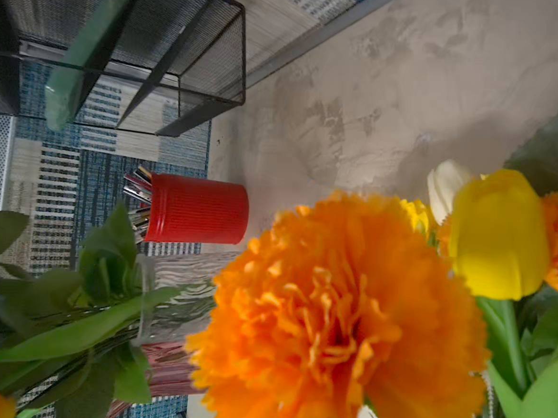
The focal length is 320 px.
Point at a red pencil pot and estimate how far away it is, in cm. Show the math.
Location: (200, 211)
Edge pixels: (151, 206), (247, 219)
Size in pixels = sqrt((247 - 151)**2 + (219 - 206)**2) = 97 px
Actual size ~ 15.1 cm
Depth = focal length * actual size / size in pixels = 320 * 15.1 / 97 = 49.8 cm
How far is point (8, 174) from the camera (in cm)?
57.5
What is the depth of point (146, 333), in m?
0.225
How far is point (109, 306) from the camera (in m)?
0.228
